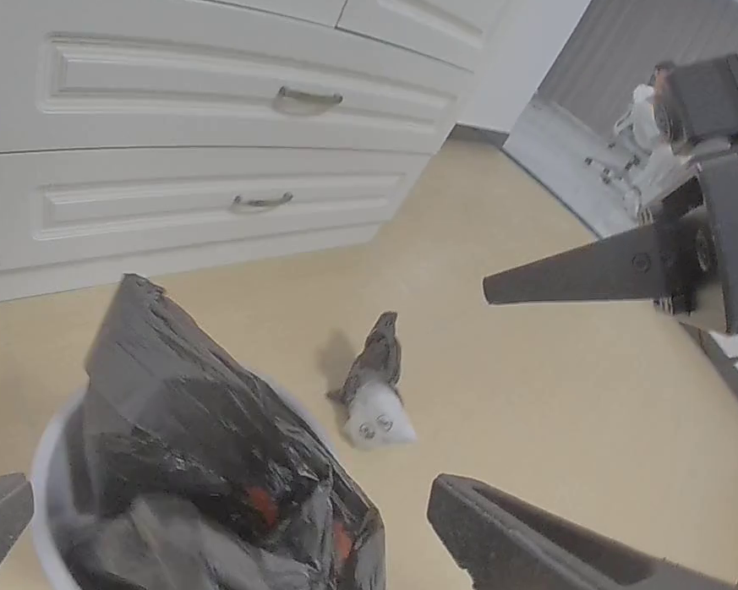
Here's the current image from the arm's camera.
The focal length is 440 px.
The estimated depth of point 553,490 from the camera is 81.9 centimetres.
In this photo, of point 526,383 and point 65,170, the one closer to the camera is point 65,170.
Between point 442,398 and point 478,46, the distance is 62.7 centimetres.
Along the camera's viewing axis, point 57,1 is 26.3 centimetres out.
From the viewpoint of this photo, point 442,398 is 82.3 centimetres away.
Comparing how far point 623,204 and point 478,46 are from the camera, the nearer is point 478,46.
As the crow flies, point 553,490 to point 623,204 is 309.0 centimetres.
